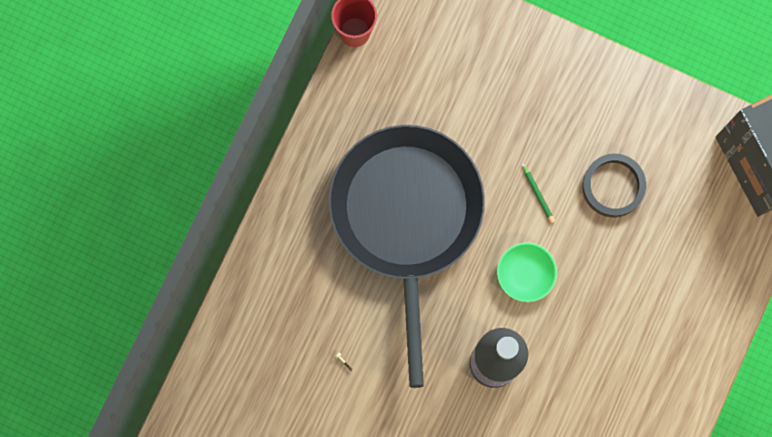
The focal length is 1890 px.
[request] What depth would a depth sensor at the camera report for the pen at pixel [539, 195]? In metres, please. Format: JSON
[reply] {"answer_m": 2.95}
[request] Need depth of the bottle at pixel [498, 358] from the camera. In metres, please. Format: JSON
[reply] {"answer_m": 2.66}
[request] Find the distance between the bowl at pixel [527, 271] and the camera. In metres, please. Format: JSON
[reply] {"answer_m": 2.93}
